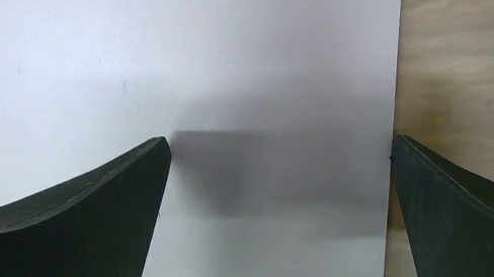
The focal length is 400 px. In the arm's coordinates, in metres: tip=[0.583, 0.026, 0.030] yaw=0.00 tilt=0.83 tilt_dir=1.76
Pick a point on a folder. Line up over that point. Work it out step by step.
Folder: at (190, 52)
Spot straight below the gripper: (283, 141)
Gap right in the picture ≈ -0.038 m
Gap up in the picture ≈ 0.035 m
Picture right, in the arm's axes = (cos(yaw), sin(yaw)) = (cos(0.00), sin(0.00)) = (1.000, 0.000)
Picture up, in the arm's axes = (-sin(yaw), cos(yaw)) = (0.000, 1.000)
Move = gap right · picture right + gap up · picture up = -0.038 · (1.000, 0.000) + 0.035 · (0.000, 1.000) = (-0.038, 0.035) m
New position = tip + move = (0.583, 0.026) + (-0.038, 0.035) = (0.545, 0.061) m
Distance to move = √((-0.038)² + 0.035²) = 0.052 m
Lined up to begin with (within 0.02 m)? 0.052 ≥ 0.02, so no
